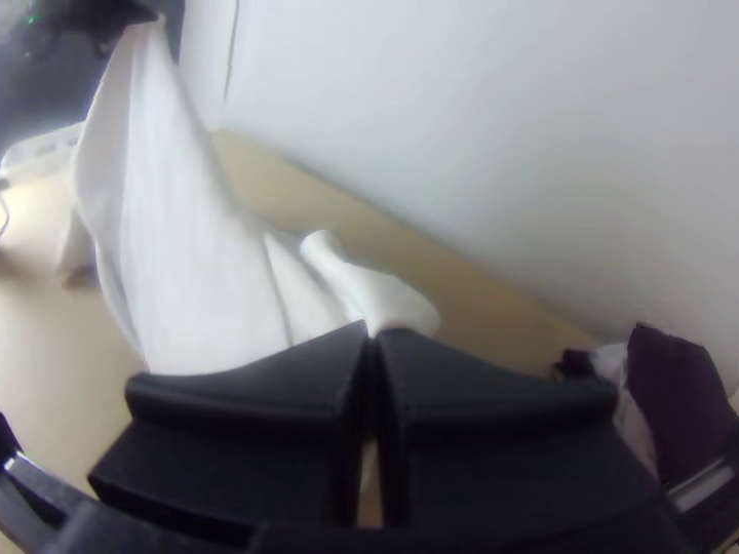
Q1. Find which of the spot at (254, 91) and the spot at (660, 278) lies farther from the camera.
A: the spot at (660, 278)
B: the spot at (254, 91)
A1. B

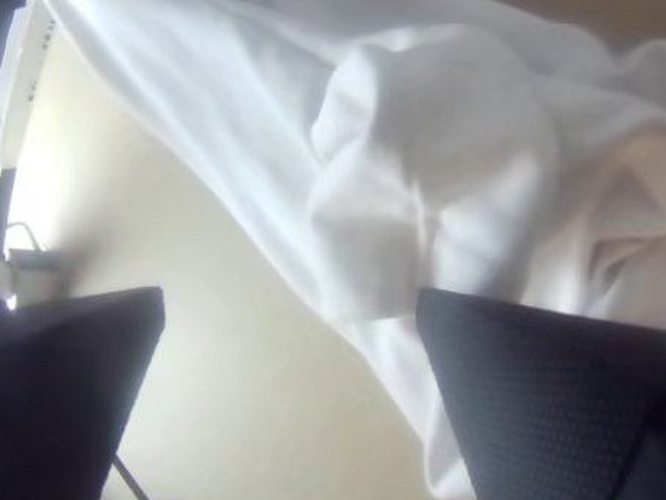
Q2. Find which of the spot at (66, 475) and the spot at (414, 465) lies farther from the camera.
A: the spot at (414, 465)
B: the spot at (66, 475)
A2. A

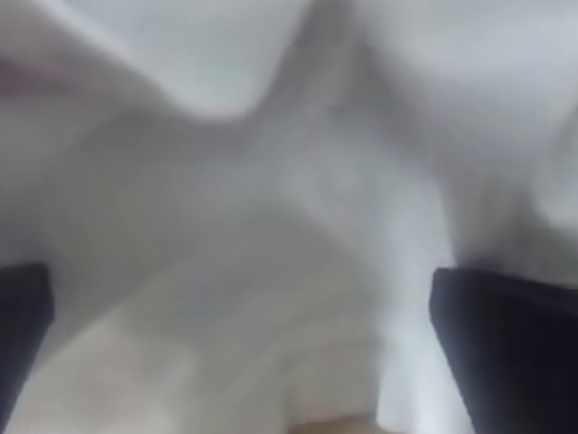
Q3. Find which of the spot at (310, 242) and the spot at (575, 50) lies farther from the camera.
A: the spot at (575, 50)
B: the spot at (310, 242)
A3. B

